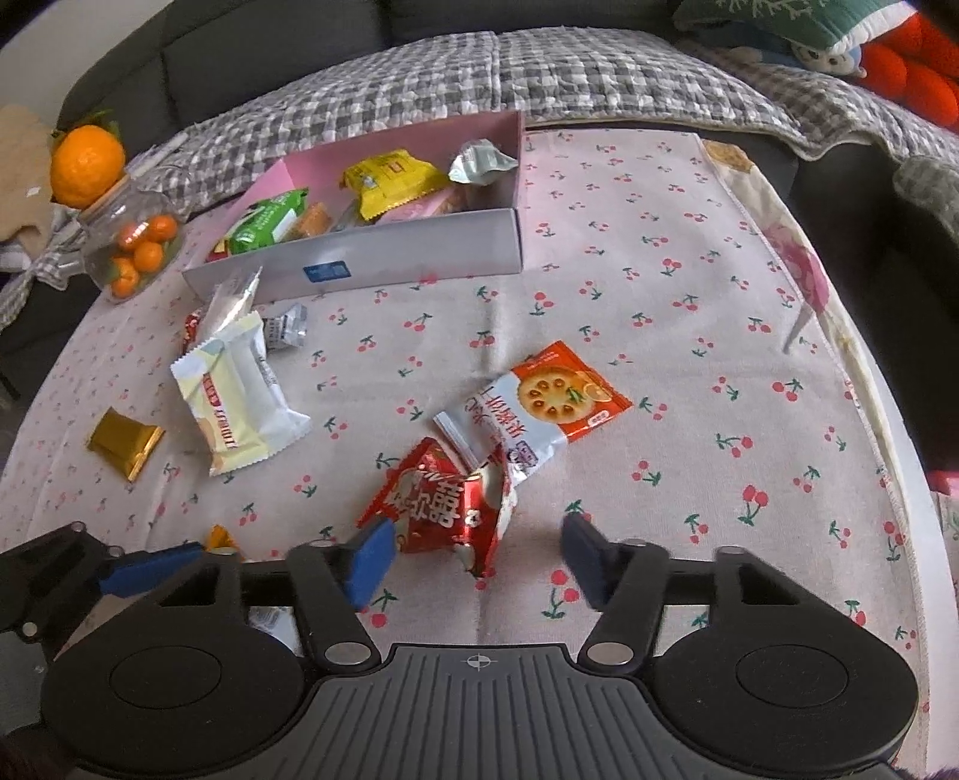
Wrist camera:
Given the yellow snack bag near (x=391, y=180), is the orange cracker packet near (x=551, y=399) left or right of it in the image?
right
Imagine someone sliding the yellow snack bag near (x=391, y=180) over to the cherry-print cloth near (x=747, y=440). Right or left, in the image?
right
Vertically in the frame, which direction is the yellow snack bag near (x=391, y=180) from the orange cracker packet near (x=551, y=399): down or up?
up
